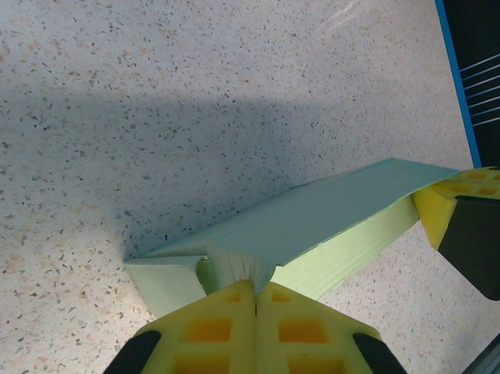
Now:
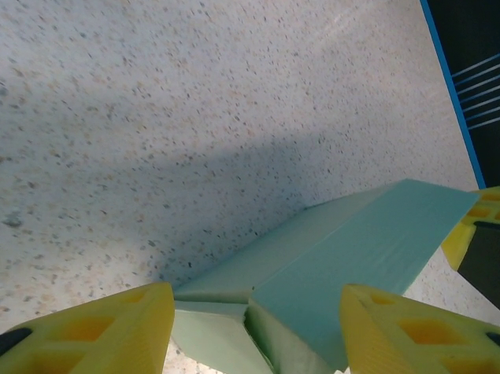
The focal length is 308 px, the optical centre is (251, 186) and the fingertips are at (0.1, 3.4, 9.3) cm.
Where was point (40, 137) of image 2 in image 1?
[18, 98]
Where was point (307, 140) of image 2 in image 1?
[299, 123]
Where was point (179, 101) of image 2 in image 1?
[166, 73]
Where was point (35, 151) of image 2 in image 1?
[10, 111]
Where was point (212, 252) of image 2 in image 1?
[191, 227]
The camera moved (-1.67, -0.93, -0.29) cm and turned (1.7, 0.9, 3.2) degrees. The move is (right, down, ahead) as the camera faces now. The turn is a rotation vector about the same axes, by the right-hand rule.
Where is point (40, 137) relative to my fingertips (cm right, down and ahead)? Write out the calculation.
Same point in image 1: (18, 98)
Lens distortion: small
Corrected for the turn = (18, 98) rotated by (-1.7, -0.9, -3.2) degrees = (8, 120)
Parallax in x = 8 - 40 = -32 px
Pixels from centre = 8 - 251 = -243 px
Depth = (focal length * move right - pixels from centre * move ahead) / parallax = (308 * (-1.67) - (-243) * (-0.29)) / (-32) = (-514.36 - 70.47) / (-32) = -584.83 / (-32) = 18.3 cm
Right of the camera ~ -12.8 cm
Down from the camera ~ -2.9 cm
Offset = (right, down, depth) - fingertips = (-12.8, -2.9, 18.3) - (0.1, 3.4, 9.3) = (-12.9, -6.3, 9.0) cm
Between the fingers? no
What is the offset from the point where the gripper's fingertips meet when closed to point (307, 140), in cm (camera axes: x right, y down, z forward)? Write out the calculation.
Same point in image 1: (299, 123)
Lens distortion: small
Corrected for the turn = (299, 123) rotated by (-1.7, -0.9, -3.2) degrees = (290, 130)
Parallax in x = 290 - 307 = -17 px
Pixels from centre = 290 - 251 = 39 px
Depth = (focal length * move right - pixels from centre * move ahead) / parallax = (308 * (-1.67) - 39 * (-0.29)) / (-17) = (-514.36 - (-11.31)) / (-17) = -503.05 / (-17) = 29.6 cm
Right of the camera = (x - centre x) * depth / focal length = (307 - 251) * 29.6 / 308 = 5.4 cm
Down from the camera = (y - centre y) * depth / focal length = (140 - 186) * 29.6 / 308 = -4.4 cm
Offset = (right, down, depth) - fingertips = (5.4, -4.4, 29.6) - (0.1, 3.4, 9.3) = (5.3, -7.8, 20.3) cm
Between the fingers? no
